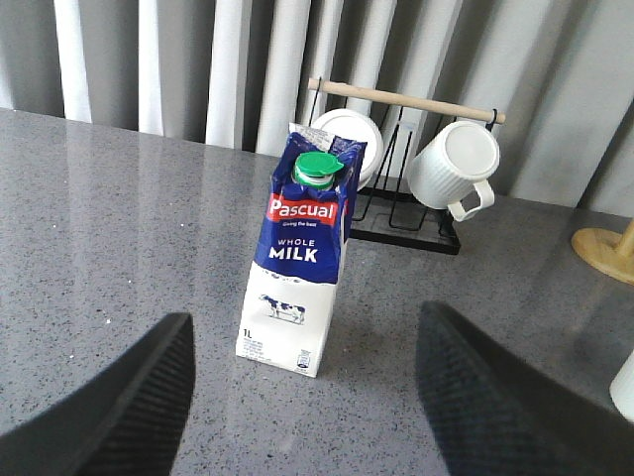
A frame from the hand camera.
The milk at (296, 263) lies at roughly 36.5cm from the camera.
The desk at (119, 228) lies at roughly 56.3cm from the camera.
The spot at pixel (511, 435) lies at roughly 7.5cm from the camera.
